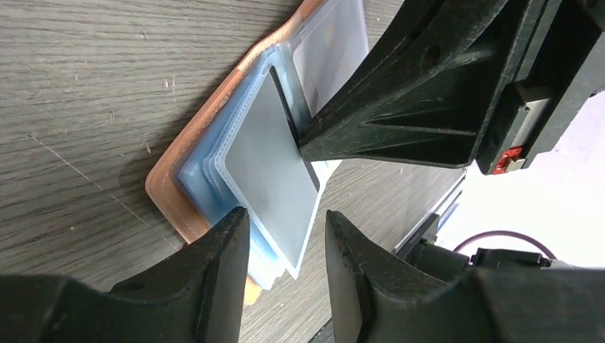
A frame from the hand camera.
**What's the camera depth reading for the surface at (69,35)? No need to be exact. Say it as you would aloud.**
ninety-five millimetres

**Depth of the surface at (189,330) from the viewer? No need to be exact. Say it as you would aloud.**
sixty-four millimetres

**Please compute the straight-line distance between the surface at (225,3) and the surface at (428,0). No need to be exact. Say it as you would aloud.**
seventy-four millimetres

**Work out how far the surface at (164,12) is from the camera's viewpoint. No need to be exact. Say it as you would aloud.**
one hundred sixteen millimetres

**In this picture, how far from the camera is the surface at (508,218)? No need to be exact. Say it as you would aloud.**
six hundred ninety-seven millimetres

